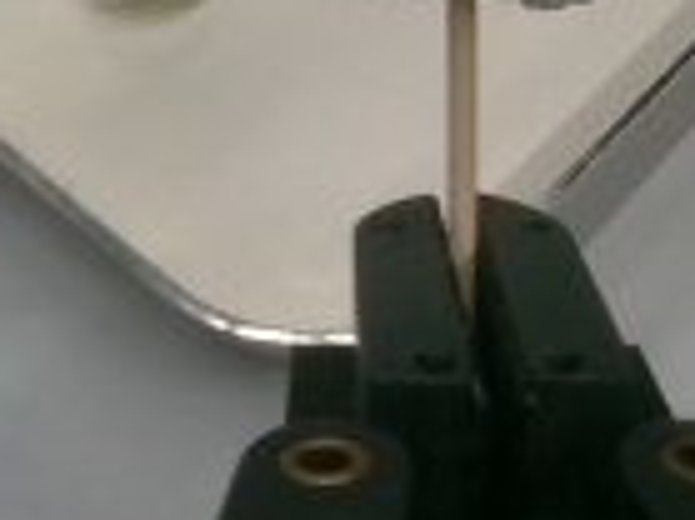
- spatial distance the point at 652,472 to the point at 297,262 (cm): 11.1
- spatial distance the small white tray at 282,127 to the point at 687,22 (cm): 8.4
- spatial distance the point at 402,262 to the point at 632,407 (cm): 2.3
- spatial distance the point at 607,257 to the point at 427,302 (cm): 10.4
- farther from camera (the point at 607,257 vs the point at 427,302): point at 607,257
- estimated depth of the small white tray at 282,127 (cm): 18.7
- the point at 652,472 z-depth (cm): 6.6
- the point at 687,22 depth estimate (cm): 21.0
